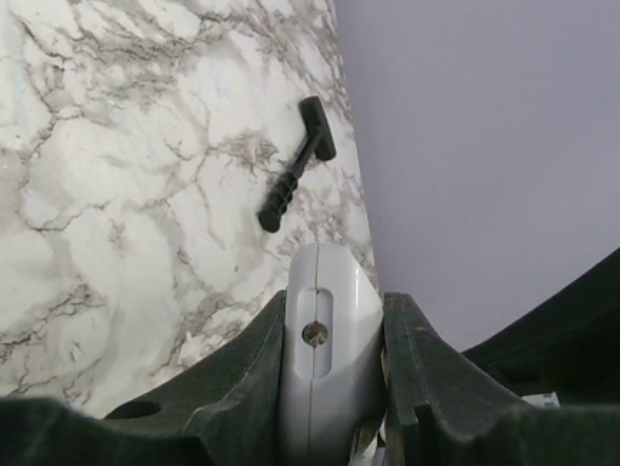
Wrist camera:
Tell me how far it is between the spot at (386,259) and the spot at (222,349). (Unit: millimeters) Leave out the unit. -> 756
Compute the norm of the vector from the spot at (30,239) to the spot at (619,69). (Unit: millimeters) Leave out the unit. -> 742
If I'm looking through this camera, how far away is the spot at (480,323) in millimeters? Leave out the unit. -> 807
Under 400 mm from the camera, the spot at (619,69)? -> no
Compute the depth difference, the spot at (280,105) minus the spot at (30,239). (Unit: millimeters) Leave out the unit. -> 304
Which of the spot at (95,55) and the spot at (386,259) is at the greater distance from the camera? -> spot at (386,259)
